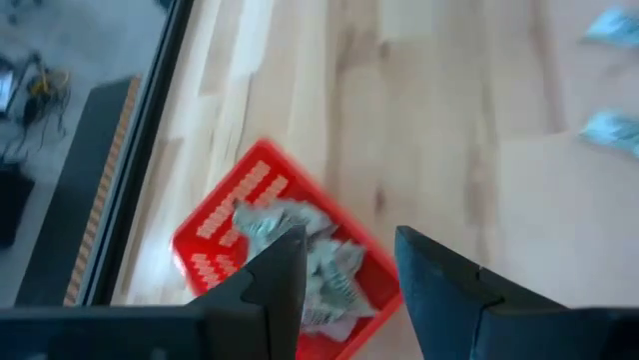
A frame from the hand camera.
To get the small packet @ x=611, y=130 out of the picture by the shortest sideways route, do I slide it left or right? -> Right.
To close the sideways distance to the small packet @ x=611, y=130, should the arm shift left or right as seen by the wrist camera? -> Right.
